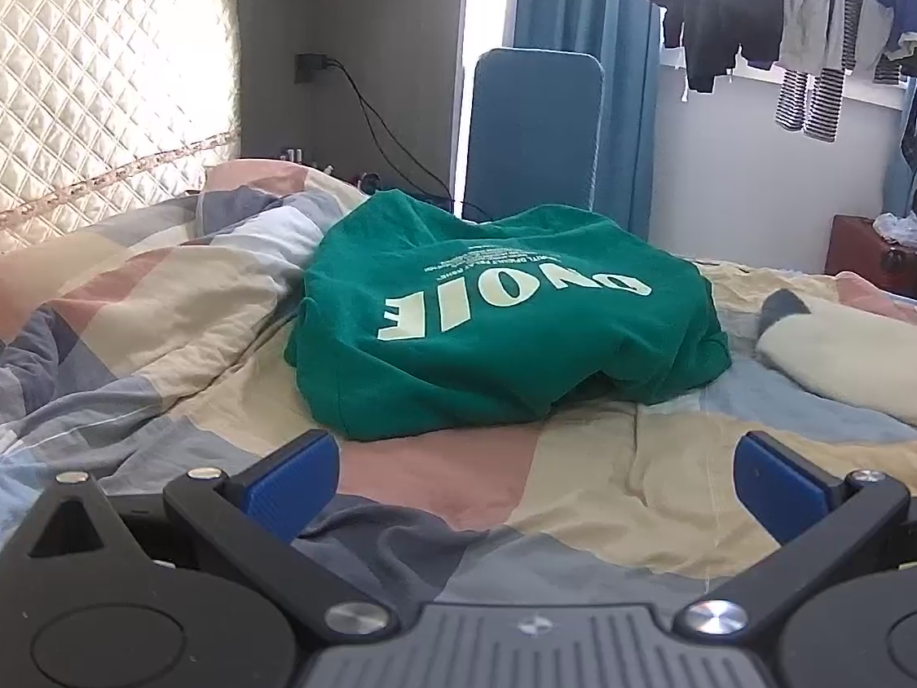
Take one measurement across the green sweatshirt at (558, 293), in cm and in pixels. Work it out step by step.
True size ≈ 50.5 cm
Opposite edges: (295, 325), (702, 277)
Size in the image = √((702 - 295)² + (325 - 277)²) = 410 px
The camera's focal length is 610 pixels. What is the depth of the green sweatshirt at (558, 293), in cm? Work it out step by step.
Depth = focal length · true size / size in the image = 610 · 50.5 / 410 = 75.1 cm
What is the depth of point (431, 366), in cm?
61.5
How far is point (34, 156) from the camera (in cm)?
70.2
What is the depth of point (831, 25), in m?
1.67
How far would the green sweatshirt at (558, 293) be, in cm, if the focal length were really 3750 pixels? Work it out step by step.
Depth = focal length · true size / size in the image = 3750 · 50.5 / 410 = 461.9 cm
